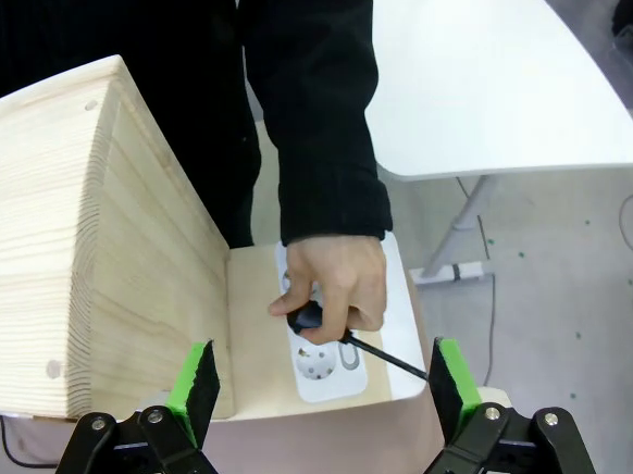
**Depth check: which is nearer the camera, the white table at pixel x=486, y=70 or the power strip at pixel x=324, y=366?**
the power strip

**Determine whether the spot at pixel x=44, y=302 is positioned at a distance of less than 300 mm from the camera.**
yes

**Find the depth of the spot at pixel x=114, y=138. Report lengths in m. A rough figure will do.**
0.20 m

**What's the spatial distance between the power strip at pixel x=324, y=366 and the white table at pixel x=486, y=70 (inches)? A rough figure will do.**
25 in

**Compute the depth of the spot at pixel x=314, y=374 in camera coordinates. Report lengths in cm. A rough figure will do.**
36 cm

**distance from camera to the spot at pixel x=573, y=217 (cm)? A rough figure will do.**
151 cm

